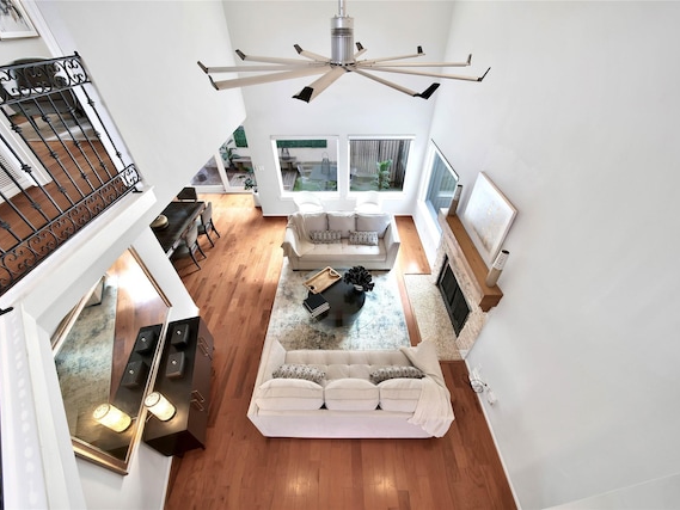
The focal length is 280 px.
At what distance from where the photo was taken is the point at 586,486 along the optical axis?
2.00m

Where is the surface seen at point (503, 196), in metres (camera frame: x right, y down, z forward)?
(1.67, -0.60, 2.90)

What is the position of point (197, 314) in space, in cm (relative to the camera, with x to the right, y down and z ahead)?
(-221, 93, 443)

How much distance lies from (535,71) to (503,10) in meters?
1.12

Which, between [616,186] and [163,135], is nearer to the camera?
[616,186]

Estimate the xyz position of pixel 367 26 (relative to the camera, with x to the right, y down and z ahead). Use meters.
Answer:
(0.43, -3.55, 4.43)

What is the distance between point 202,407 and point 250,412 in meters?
0.72

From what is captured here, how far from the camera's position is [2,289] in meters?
1.52

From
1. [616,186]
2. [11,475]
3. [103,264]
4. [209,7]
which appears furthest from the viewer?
[209,7]

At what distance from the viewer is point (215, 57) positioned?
404cm

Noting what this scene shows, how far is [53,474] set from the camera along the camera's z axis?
991 mm

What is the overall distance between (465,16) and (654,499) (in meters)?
5.15

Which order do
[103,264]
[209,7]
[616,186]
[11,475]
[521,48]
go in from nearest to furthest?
[11,475] → [616,186] → [103,264] → [521,48] → [209,7]

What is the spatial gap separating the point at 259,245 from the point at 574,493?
5.55 metres

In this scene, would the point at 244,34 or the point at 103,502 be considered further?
the point at 244,34

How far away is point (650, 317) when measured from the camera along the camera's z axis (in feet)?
5.27

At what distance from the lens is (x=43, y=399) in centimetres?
120

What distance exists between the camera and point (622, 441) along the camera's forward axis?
5.79 ft

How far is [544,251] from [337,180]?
4.61 meters

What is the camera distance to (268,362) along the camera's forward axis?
3095 millimetres

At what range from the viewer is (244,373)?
12.4 ft

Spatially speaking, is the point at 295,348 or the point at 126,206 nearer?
the point at 126,206

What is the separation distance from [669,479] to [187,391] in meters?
3.46
